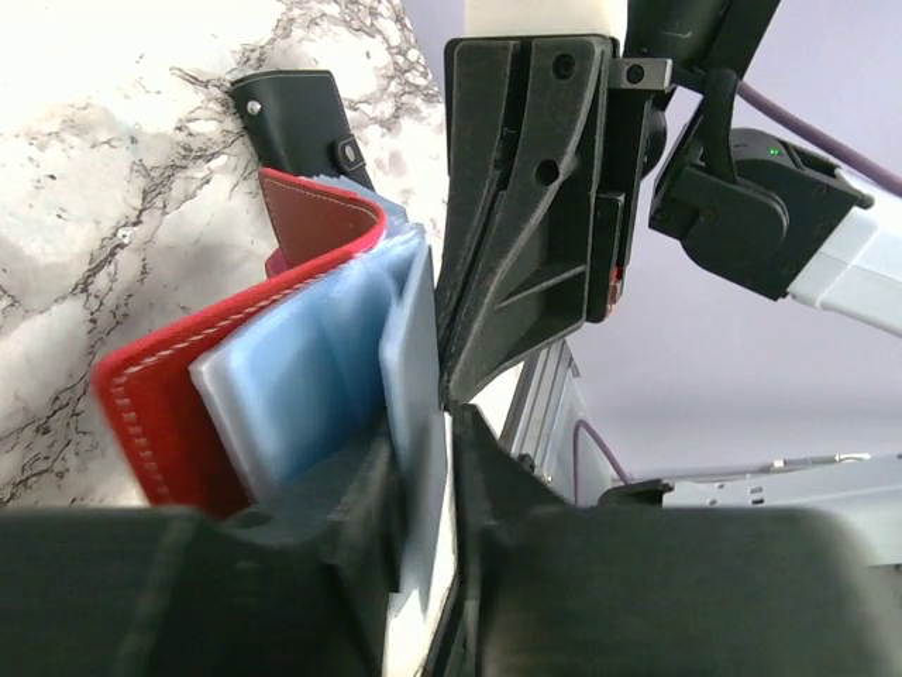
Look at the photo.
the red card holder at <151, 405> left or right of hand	Left.
